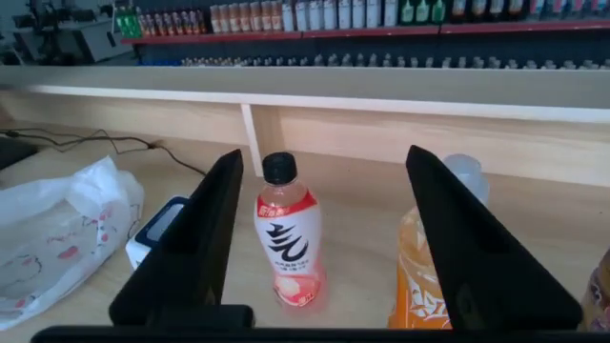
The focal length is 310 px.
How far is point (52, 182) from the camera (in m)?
0.56
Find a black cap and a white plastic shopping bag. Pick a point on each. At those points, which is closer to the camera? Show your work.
Black cap: at (279, 169), depth ≈ 26.0 cm
White plastic shopping bag: at (52, 233), depth ≈ 52.4 cm
Compare the depths: 26.0 < 52.4
Answer: black cap
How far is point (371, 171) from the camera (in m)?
0.55
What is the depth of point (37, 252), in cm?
49.1
